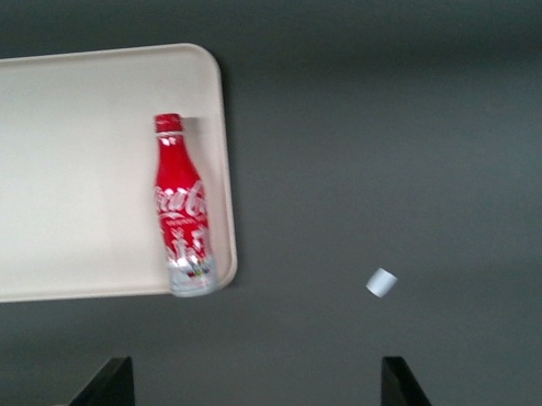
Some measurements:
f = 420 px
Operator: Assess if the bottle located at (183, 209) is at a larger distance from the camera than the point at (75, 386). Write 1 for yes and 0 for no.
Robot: 0
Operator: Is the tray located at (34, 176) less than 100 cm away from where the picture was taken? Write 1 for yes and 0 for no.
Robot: 1
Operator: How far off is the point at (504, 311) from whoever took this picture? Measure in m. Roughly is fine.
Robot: 0.47
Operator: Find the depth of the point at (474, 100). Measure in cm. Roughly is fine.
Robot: 45
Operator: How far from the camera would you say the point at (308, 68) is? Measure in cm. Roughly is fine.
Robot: 45
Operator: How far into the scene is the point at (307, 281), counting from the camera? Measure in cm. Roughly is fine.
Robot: 47
